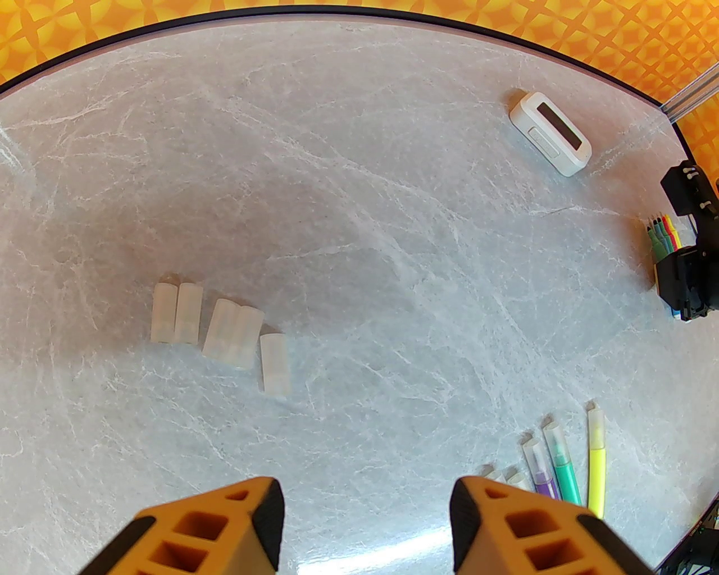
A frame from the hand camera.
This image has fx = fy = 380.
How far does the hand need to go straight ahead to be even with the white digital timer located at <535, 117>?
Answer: 27.2 centimeters.
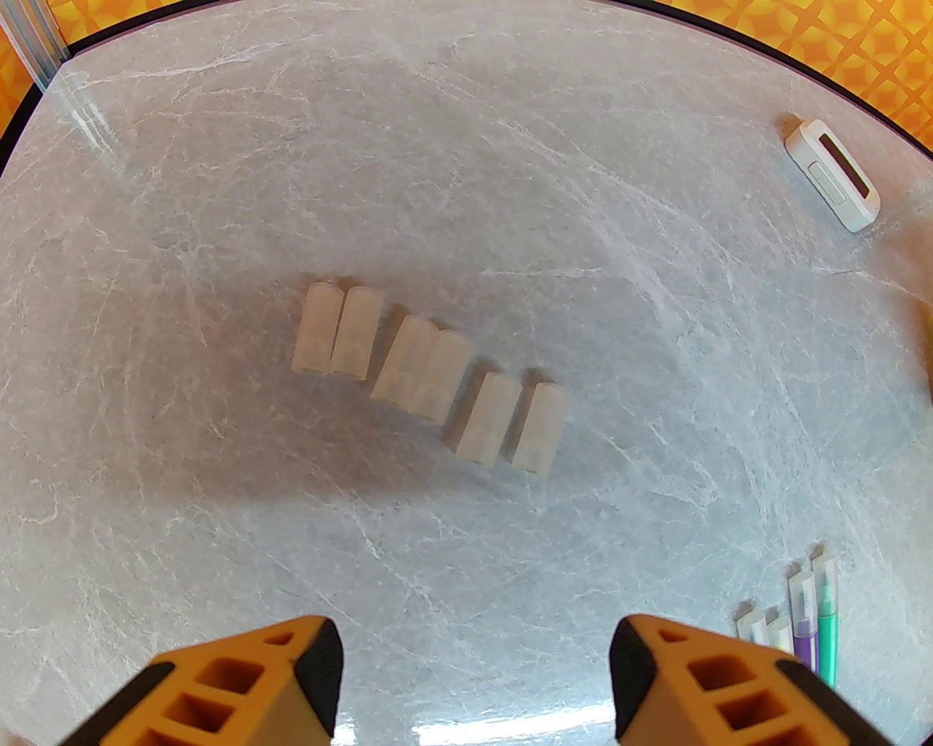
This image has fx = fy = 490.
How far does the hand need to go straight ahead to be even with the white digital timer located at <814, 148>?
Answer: 22.2 centimeters.
